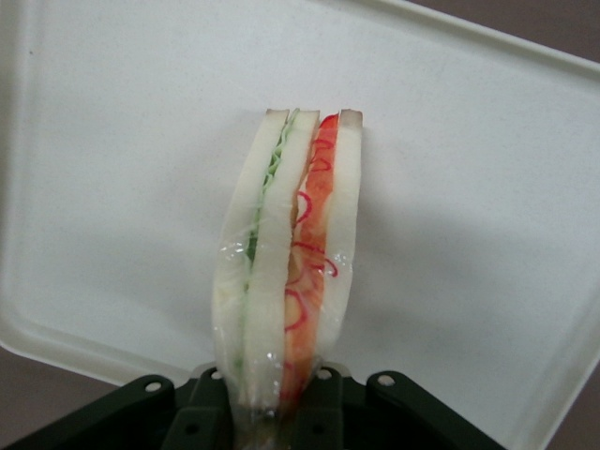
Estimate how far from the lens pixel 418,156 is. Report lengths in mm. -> Around 202 millimeters.
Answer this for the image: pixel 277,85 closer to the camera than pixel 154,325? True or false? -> true
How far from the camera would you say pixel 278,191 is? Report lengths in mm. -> Roughly 146 millimeters from the viewpoint.
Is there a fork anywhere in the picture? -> No, there isn't one.
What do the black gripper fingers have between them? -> They are holding a sandwich in clear plastic wrap by its lower end.
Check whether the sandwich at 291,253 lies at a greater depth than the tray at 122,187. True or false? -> false
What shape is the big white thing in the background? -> It is a rectangle with rounded corners and a raised rim.
